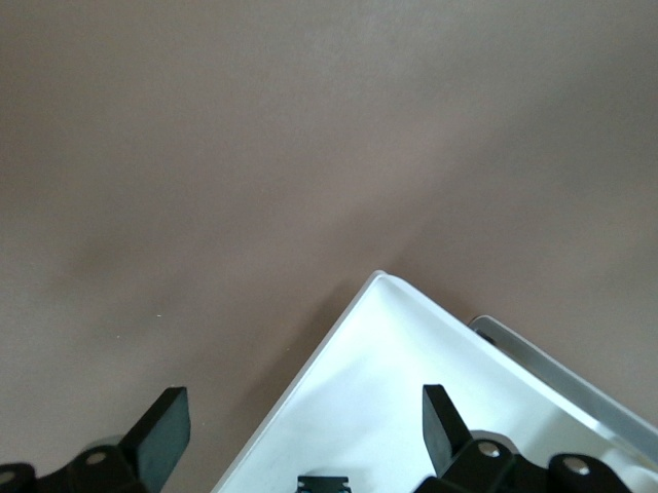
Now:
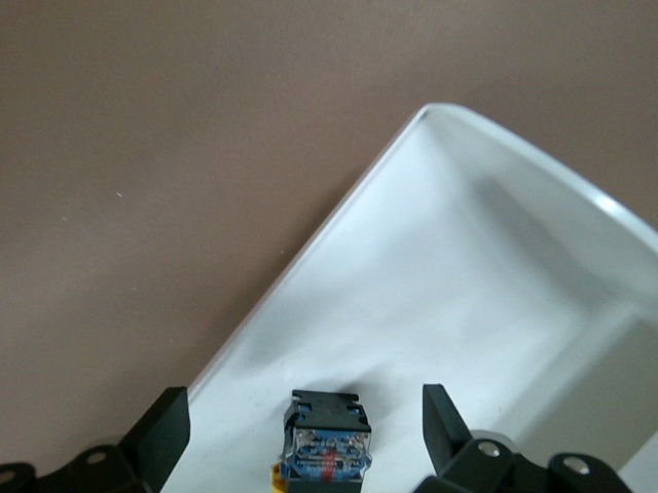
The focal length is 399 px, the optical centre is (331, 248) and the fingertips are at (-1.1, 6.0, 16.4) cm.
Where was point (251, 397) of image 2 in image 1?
[267, 483]
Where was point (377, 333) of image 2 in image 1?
[359, 432]
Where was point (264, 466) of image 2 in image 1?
out of view
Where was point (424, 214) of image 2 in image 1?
[387, 350]
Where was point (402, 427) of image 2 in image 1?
out of view
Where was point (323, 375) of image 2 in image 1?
[320, 464]
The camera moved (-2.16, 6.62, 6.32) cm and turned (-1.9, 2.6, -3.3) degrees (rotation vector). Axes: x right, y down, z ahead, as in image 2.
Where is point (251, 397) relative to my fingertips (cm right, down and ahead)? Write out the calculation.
Same point in image 1: (267, 483)
Lens distortion: small
Without the rotation = (267, 483) rotated by (1.9, -2.6, 3.3) degrees = (237, 463)
Disparity in y = 463 - 397 = 66 px
Pixels from centre = 463 - 248 = 215 px
Depth = (focal length * move down - pixels from centre * move ahead) / disparity = (399 * 6.62 - 215 * 6.32) / 66 = (2641.38 - 1358.8) / 66 = 1282.58 / 66 = 19.4 cm
Right of the camera = (x - centre x) * depth / focal length = (251 - 331) * 19.4 / 399 = -3.9 cm
Down from the camera = (y - centre y) * depth / focal length = (397 - 248) * 19.4 / 399 = 7.2 cm
Offset = (right, down, depth) - fingertips = (-3.9, 7.2, 19.4) - (-1.1, 6.0, 16.4) = (-2.8, 1.2, 3.0) cm
Would closing now pinch that exact spot? no
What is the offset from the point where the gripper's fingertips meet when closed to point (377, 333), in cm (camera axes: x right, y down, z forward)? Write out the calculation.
Same point in image 1: (359, 432)
Lens distortion: small
Without the rotation = (359, 432) rotated by (1.9, -2.6, 3.3) degrees = (331, 417)
Disparity in y = 417 - 333 = 84 px
Pixels from centre = 417 - 248 = 169 px
Depth = (focal length * move down - pixels from centre * move ahead) / disparity = (399 * 6.62 - 169 * 6.32) / 84 = (2641.38 - 1068.08) / 84 = 1573.3 / 84 = 18.7 cm
Right of the camera = (x - centre x) * depth / focal length = (377 - 331) * 18.7 / 399 = 2.2 cm
Down from the camera = (y - centre y) * depth / focal length = (333 - 248) * 18.7 / 399 = 4.0 cm
Offset = (right, down, depth) - fingertips = (2.2, 4.0, 18.7) - (-1.1, 6.0, 16.4) = (3.3, -2.0, 2.3) cm
Would closing now pinch that exact spot? no
